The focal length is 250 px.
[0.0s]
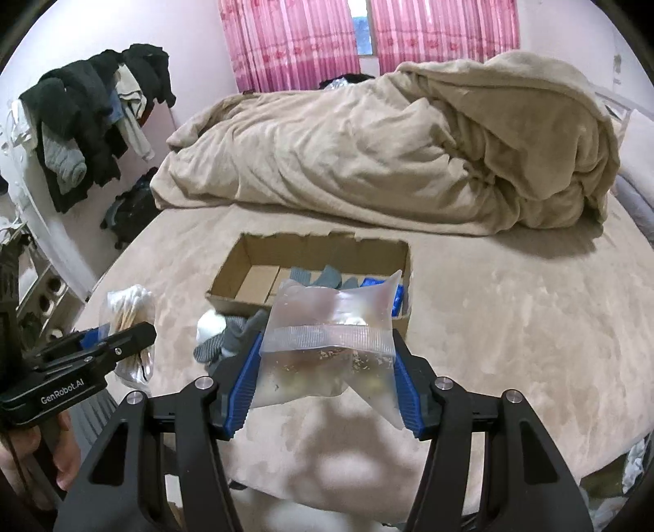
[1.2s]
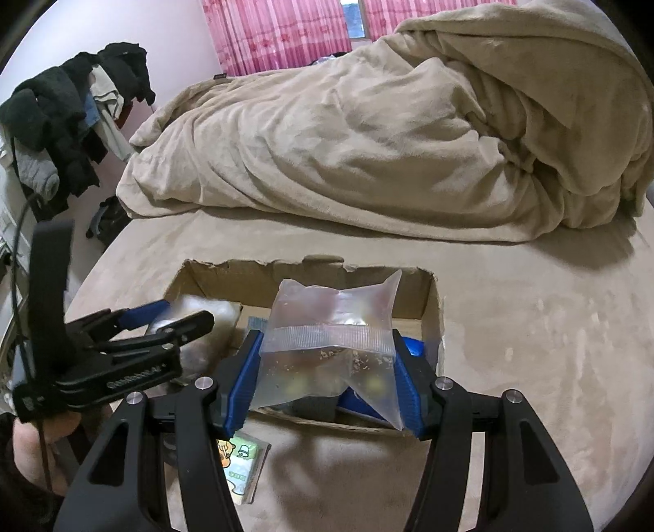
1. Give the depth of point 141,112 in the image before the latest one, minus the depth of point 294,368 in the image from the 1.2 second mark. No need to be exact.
35 inches.
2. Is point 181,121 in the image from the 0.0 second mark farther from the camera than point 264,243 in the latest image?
Yes.
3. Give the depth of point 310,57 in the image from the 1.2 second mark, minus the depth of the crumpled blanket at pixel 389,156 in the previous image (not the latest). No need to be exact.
56 inches.
